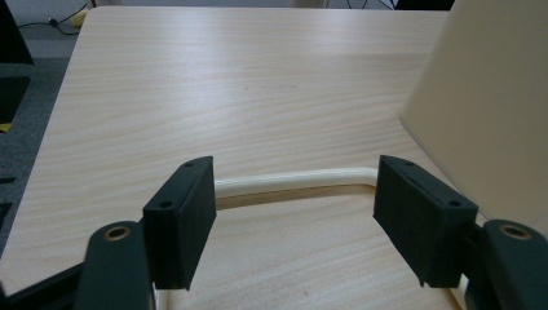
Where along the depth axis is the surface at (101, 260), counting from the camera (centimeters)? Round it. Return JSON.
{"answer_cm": 6}
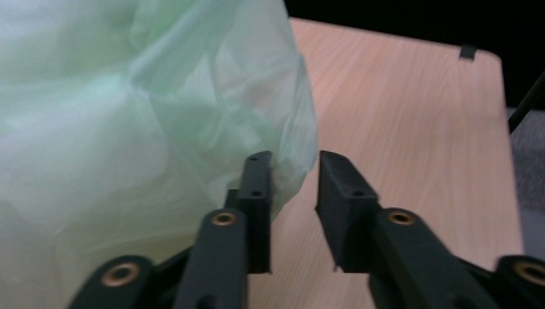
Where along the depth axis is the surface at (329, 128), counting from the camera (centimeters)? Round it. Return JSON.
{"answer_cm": 31}
